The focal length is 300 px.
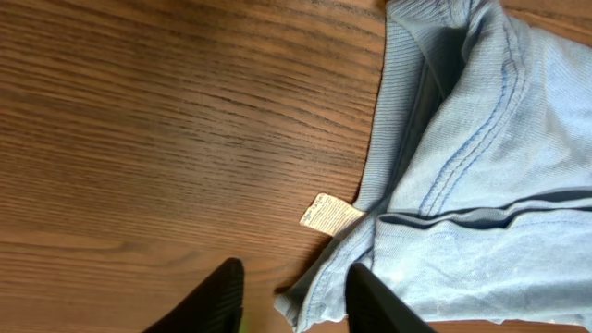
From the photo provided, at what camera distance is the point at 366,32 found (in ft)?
0.354

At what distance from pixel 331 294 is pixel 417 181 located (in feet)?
0.323

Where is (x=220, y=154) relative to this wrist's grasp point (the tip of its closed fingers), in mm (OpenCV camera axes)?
(-35, -40, 44)

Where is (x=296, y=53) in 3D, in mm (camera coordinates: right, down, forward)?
(0, -43, 112)

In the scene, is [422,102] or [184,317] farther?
[422,102]

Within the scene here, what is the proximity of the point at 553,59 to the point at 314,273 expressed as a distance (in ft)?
0.522

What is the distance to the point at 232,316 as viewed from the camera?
0.082m

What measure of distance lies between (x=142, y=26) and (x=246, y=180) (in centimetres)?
7.8

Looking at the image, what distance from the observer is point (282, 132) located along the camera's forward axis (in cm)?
13.3

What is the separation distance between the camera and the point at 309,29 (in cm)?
10.7

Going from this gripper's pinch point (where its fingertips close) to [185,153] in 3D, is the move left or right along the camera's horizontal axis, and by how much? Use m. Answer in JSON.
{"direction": "left", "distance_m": 0.051}

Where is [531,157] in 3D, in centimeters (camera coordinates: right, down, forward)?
(10.0, -0.4, 12.6)

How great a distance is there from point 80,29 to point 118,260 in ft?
0.460

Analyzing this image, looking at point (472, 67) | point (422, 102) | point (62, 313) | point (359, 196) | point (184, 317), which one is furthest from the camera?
point (62, 313)

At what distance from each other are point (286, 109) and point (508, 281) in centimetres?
17.7

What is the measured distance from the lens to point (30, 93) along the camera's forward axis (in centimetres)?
11.8

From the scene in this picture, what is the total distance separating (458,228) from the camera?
156 millimetres

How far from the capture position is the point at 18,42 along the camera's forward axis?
0.347 feet

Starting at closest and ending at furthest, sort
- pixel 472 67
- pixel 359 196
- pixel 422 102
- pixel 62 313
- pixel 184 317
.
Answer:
pixel 184 317
pixel 472 67
pixel 422 102
pixel 359 196
pixel 62 313

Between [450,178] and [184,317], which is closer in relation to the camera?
[184,317]

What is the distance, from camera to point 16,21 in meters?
0.102

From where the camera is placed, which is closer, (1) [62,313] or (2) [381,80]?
(2) [381,80]

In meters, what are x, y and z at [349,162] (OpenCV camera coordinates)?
(0.025, -0.002, 0.145)

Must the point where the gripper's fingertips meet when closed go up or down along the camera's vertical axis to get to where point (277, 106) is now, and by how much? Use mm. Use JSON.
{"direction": "up", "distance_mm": 59}

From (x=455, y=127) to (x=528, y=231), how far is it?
89 mm

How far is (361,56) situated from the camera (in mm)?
113

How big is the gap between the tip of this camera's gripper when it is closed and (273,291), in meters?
0.135
